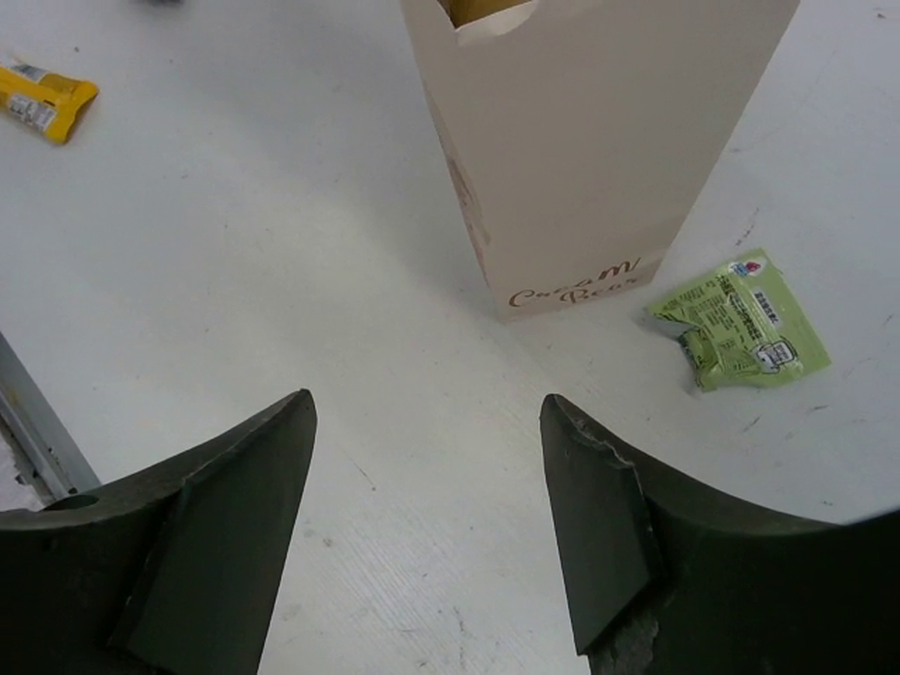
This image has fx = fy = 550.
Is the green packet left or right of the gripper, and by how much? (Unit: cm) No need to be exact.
Right by 20 centimetres
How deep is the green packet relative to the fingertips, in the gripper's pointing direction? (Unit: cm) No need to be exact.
Approximately 17 centimetres
